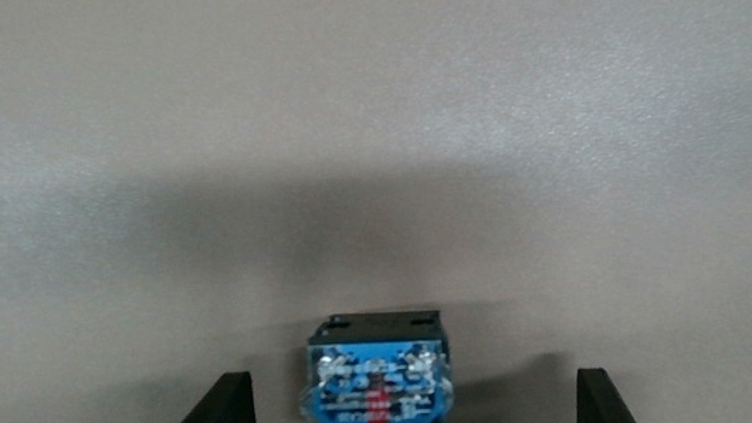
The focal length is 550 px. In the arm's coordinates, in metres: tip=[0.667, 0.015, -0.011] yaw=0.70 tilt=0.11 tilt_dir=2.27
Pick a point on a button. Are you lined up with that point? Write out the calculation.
Button: pixel (378, 395)
Where the gripper would land: (415, 379)
Gap right in the image: about -0.008 m
Gap up in the image: about 0.008 m, ignoring height (the point only appears below the landing spot because of the viewpoint)
Image right, in the arm's axes = (cos(yaw), sin(yaw)) = (cos(0.70), sin(0.70)) = (0.765, 0.644)
Image up, in the arm's axes = (-sin(yaw), cos(yaw)) = (-0.644, 0.765)
Move = gap right * image right + gap up * image up = -0.008 * (0.765, 0.644) + 0.008 * (-0.644, 0.765) = (-0.011, 0.001) m
Goal = tip + move = (0.667, 0.015) + (-0.011, 0.001) = (0.656, 0.016) m
Distance to move = sqrt((-0.011)^2 + 0.001^2) = 0.011 m
Lined up (within 0.02 m)? 0.011 < 0.02, so yes
